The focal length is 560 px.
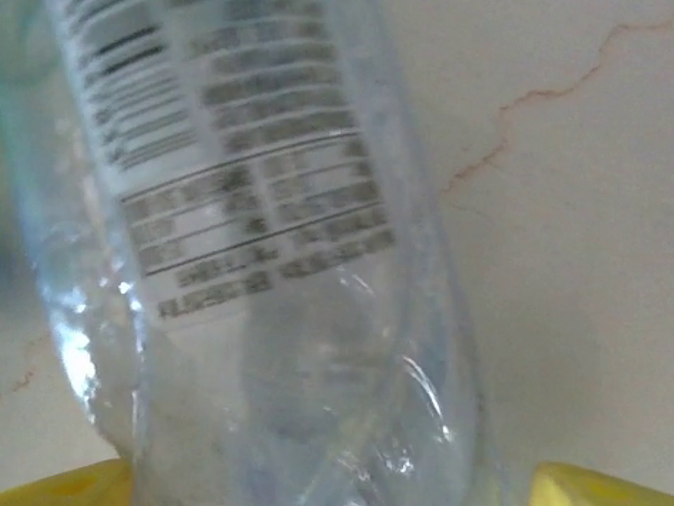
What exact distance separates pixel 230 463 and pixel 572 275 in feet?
0.225

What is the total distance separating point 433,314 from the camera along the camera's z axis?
10.2 cm

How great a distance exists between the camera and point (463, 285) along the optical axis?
4.12 inches

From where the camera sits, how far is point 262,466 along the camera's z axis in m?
0.073

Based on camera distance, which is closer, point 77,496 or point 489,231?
point 77,496

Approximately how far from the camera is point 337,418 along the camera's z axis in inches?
2.95

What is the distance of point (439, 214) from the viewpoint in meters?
0.104

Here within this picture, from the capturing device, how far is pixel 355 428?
0.076 metres

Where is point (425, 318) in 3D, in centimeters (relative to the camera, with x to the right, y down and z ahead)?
(1.6, 1.2, 10.1)

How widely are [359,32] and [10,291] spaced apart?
0.088m

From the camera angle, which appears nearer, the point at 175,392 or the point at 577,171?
the point at 175,392

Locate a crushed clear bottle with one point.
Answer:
[264,231]

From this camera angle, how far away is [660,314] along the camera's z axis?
0.101 m

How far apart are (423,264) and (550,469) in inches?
1.59

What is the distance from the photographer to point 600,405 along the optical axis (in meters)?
0.104

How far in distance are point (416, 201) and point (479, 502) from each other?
0.058m

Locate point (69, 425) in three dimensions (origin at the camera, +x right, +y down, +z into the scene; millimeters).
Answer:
(-58, 38, 119)
